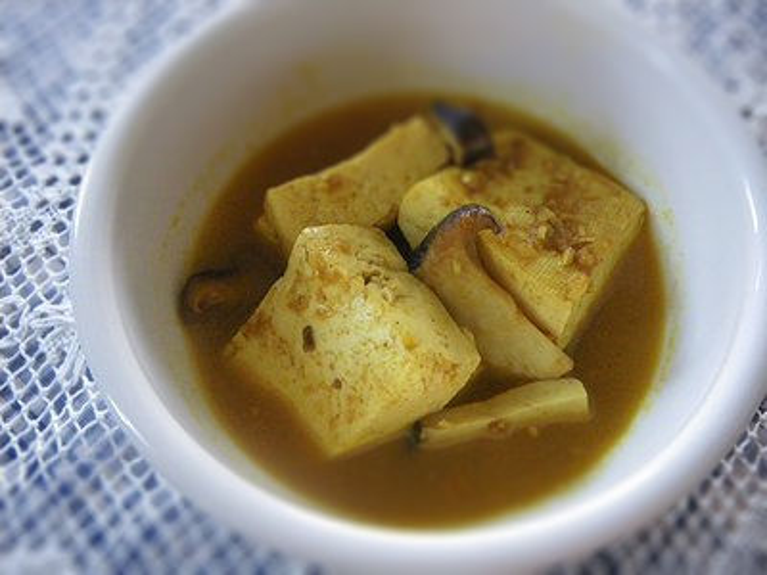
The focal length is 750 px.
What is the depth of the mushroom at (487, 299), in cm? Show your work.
Edge pixels: (451, 212), (542, 380)
Actual span ≈ 4.9 cm
Span in pixels = √((542 - 451)² + (380 - 212)²) = 191 px
Distance = focal length · actual span / span in pixels = 750 · 4.9 / 191 = 19.2 cm
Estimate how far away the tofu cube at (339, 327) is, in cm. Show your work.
Edge pixels: (296, 238), (454, 397)
Actual span ≈ 5.9 cm
Span in pixels = √((454 - 296)² + (397 - 238)²) = 224 px
Distance = focal length · actual span / span in pixels = 750 · 5.9 / 224 = 19.8 cm
